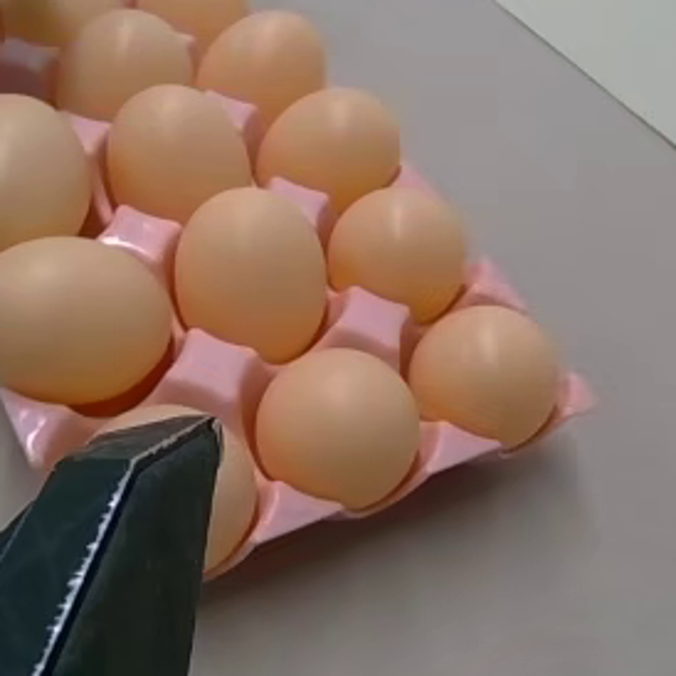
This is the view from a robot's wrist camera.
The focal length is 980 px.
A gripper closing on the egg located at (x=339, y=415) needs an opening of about 3.9 centimeters.
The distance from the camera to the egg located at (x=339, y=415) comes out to 22.5 centimeters.
